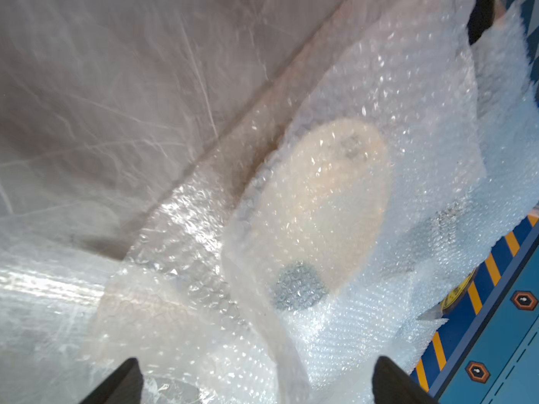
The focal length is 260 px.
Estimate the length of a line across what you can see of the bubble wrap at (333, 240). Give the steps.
Physical size ≈ 38.4 cm
Opposite edges: (199, 387), (522, 37)
Size in pixels = sqrt((522 - 199)^2 + (387 - 37)^2) = 476 px
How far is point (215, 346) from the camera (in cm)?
21.3
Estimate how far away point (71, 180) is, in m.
0.119
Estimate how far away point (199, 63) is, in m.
0.130
